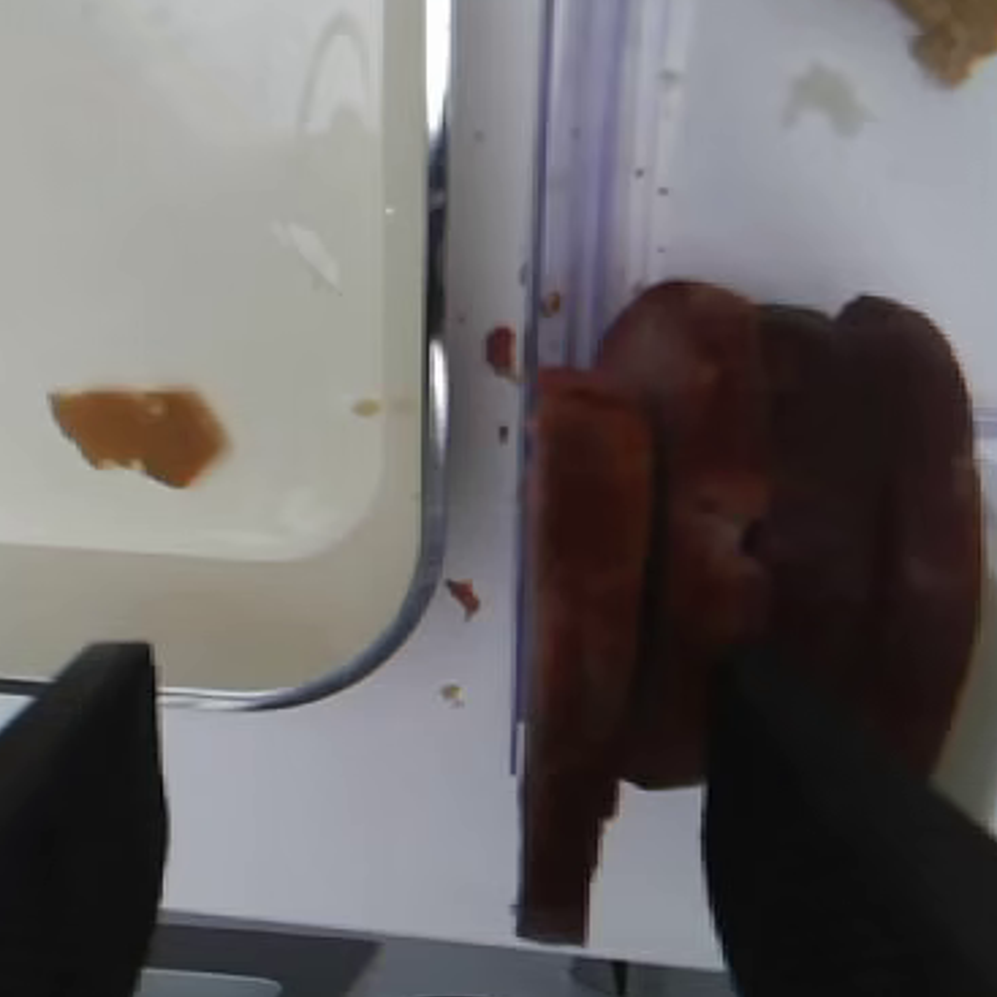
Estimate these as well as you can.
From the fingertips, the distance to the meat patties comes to 4 cm.
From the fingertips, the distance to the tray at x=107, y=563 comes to 10 cm.
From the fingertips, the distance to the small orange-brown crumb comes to 9 cm.
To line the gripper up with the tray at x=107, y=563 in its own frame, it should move 5 cm left and 3 cm down.
